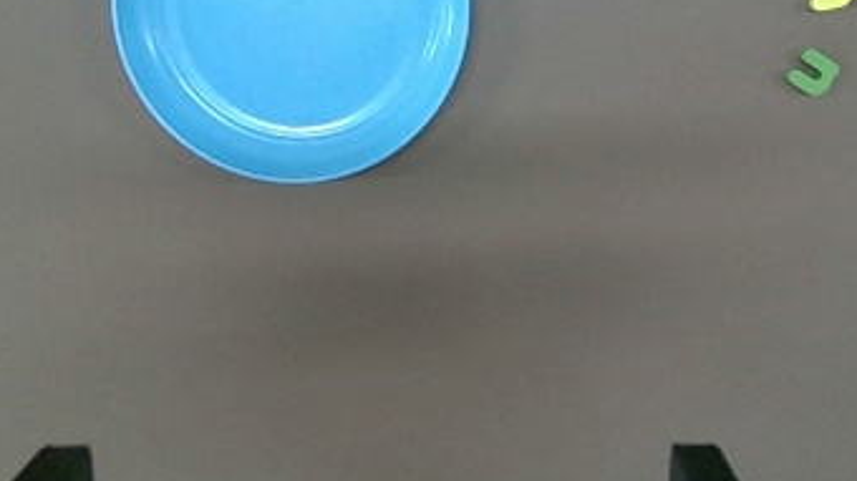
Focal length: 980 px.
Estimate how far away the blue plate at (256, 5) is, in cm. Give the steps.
Physical size ≈ 19.5 cm
Edge pixels: (114, 5), (467, 5)
Apparent size = 467 − 114 = 353 px
Depth = focal length × physical size ÷ apparent size = 980 × 19.5 ÷ 353 = 54.1 cm
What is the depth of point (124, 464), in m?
0.608
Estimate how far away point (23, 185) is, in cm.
57.9
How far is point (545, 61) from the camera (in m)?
0.568
